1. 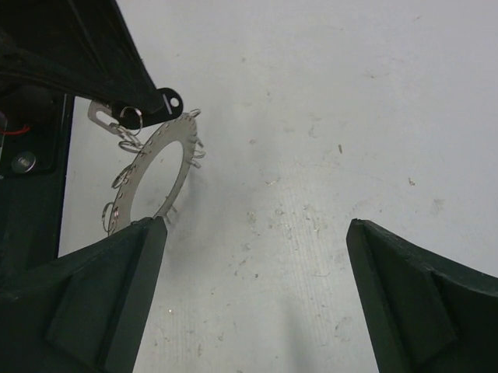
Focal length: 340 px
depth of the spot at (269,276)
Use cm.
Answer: It's about 36.3 cm away.
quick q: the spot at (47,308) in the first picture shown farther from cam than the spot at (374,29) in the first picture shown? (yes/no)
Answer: no
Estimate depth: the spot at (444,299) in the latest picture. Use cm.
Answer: 7.4 cm or so.
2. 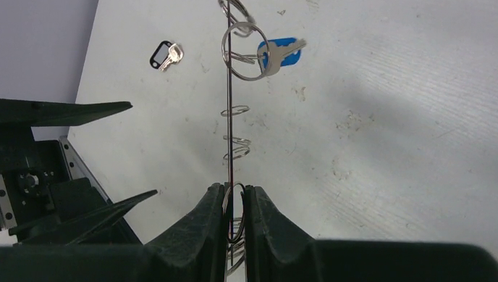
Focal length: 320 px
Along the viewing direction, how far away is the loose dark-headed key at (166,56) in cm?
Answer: That's 48.6 cm.
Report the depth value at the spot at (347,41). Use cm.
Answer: Approximately 31.1 cm.
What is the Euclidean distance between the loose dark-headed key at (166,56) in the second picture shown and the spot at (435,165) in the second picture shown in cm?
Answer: About 39.2 cm.
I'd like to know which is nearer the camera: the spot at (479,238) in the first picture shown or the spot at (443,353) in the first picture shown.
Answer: Looks like the spot at (443,353) in the first picture shown.
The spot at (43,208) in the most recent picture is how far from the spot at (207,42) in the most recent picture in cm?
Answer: Roughly 28.2 cm.
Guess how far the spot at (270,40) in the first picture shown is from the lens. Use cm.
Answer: Approximately 49.6 cm.
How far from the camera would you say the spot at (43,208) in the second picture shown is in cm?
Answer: Maybe 28.3 cm.
